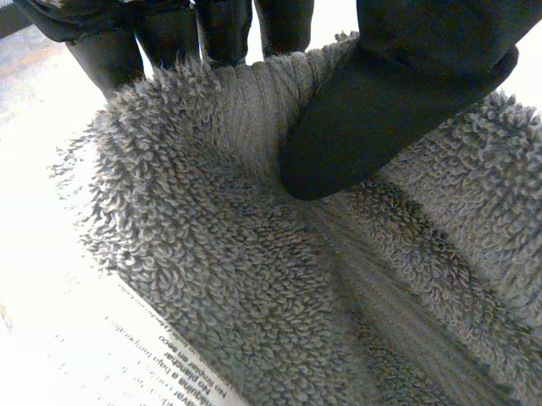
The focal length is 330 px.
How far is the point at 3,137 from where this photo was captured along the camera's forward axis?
0.911 meters

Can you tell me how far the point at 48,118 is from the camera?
93.8 cm

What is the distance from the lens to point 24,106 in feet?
3.174
